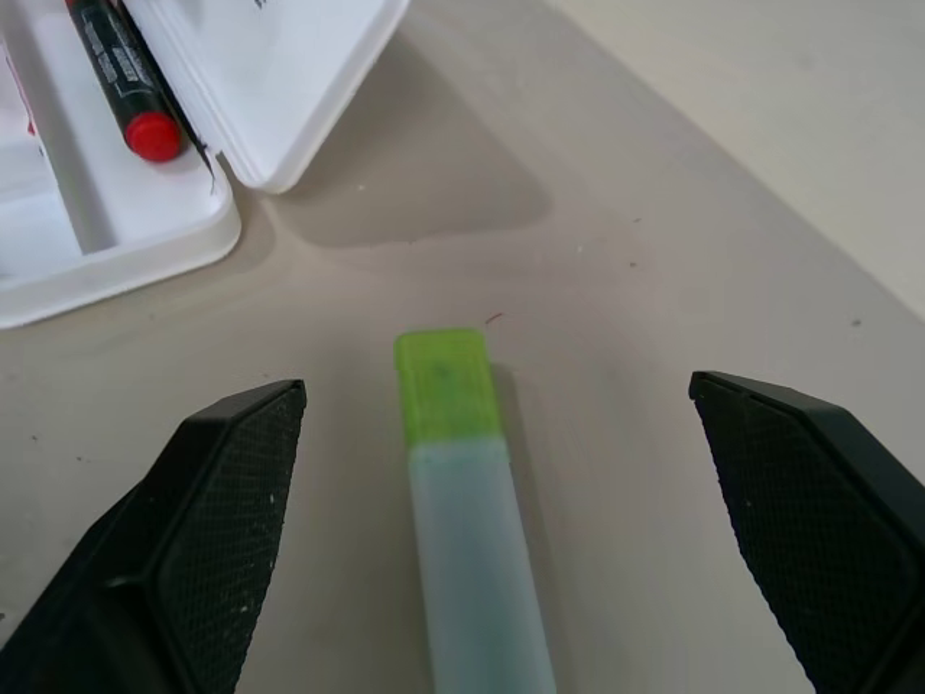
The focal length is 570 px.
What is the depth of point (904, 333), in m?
0.182
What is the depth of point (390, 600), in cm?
12.2
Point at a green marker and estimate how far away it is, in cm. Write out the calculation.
Location: (458, 476)
Edges: (415, 523), (518, 507)
Apparent size = √((518 - 415)² + (523 - 507)²) = 104 px
True size ≈ 2.3 cm
Depth = focal length × true size / apparent size = 570 × 2.3 / 104 = 12.6 cm
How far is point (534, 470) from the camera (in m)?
0.142
